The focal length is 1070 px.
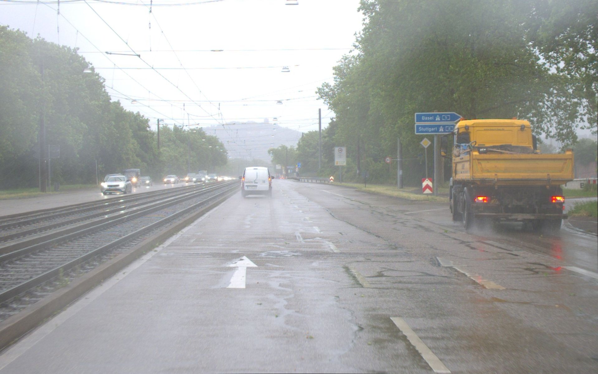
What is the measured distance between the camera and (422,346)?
30.8 ft

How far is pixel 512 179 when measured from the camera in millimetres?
25780

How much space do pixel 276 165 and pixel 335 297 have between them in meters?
47.7

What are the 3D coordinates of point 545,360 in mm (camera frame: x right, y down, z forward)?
(2050, 1455, 8816)

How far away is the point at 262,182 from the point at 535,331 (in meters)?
50.0

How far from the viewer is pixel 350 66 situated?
57.5m

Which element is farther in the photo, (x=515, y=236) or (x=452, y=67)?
(x=452, y=67)

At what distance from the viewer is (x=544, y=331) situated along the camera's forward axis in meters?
10.2

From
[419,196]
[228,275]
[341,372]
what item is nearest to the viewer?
[341,372]

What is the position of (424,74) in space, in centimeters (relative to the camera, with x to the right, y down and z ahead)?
(801, -680, 6700)

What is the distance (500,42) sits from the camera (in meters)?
66.6

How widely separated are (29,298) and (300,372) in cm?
636

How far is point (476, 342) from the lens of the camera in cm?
963

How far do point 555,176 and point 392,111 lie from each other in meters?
44.4

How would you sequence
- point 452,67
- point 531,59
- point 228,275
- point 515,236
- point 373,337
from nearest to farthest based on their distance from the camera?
point 373,337 < point 228,275 < point 515,236 < point 452,67 < point 531,59

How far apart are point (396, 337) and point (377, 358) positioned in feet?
3.77

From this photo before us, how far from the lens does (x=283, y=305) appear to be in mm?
12241

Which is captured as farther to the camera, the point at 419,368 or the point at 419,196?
the point at 419,196

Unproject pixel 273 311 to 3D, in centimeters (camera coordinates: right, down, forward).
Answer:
(-26, 140, 1169)

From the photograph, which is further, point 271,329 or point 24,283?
point 24,283

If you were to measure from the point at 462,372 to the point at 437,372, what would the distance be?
185 mm

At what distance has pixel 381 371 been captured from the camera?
27.4 ft

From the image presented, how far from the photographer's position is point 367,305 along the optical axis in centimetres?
1216
